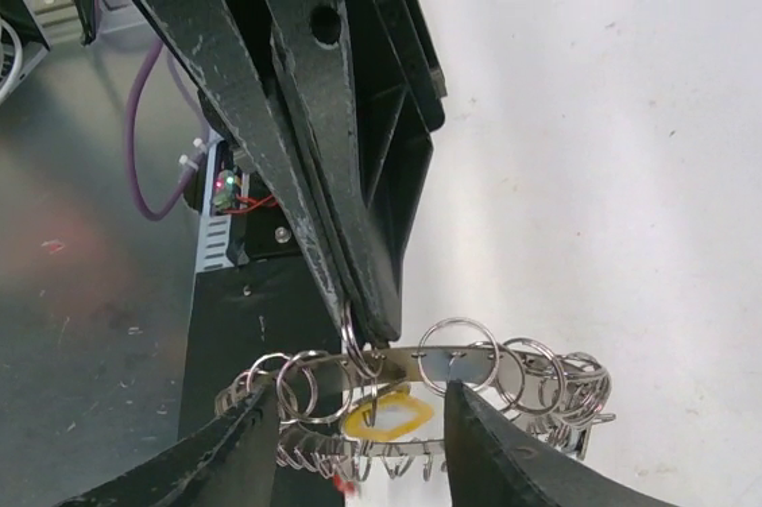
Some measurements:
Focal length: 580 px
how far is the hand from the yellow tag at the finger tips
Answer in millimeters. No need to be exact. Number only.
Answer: 27
